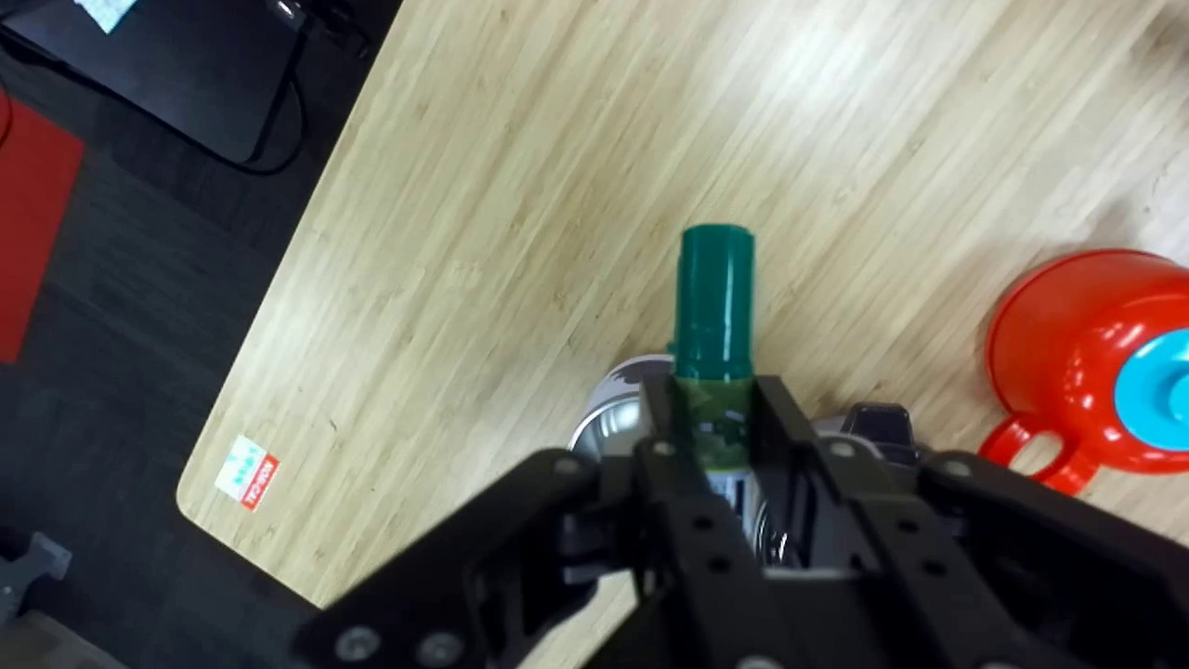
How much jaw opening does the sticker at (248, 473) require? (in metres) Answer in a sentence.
Width-wise, the sticker at (248, 473) comes in at 0.04 metres.

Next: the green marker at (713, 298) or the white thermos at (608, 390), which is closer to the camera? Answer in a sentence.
Of the green marker at (713, 298) and the white thermos at (608, 390), the shallower in depth is the green marker.

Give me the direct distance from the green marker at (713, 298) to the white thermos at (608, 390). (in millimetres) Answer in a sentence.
As the crow flies, the green marker at (713, 298) to the white thermos at (608, 390) is 204 millimetres.

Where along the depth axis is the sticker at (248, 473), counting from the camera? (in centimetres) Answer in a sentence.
The sticker at (248, 473) sits 50 centimetres from the camera.

